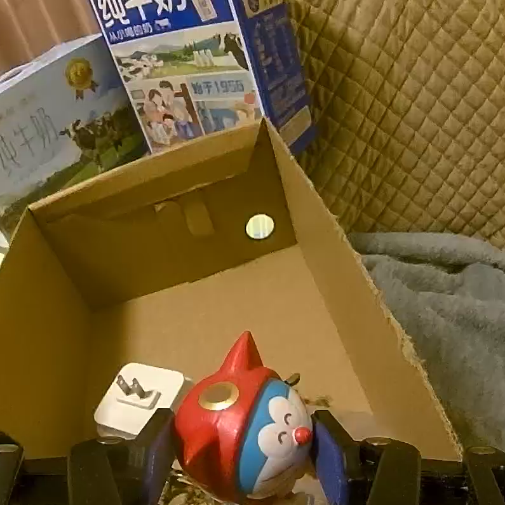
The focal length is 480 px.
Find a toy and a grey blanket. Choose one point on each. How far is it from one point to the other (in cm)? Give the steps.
Toy: at (242, 427), depth ≈ 11.7 cm
Grey blanket: at (460, 298), depth ≈ 62.6 cm
Offset in the image plane ≈ 31.0 cm
Depth offset = 62.6 − 11.7 = 50.9 cm
Distance = √(offset in the image plane² + depth offset²) = √(31.0² + 50.9²) = 59.6 cm
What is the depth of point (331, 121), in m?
0.607
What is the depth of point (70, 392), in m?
0.344
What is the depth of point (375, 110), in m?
0.604
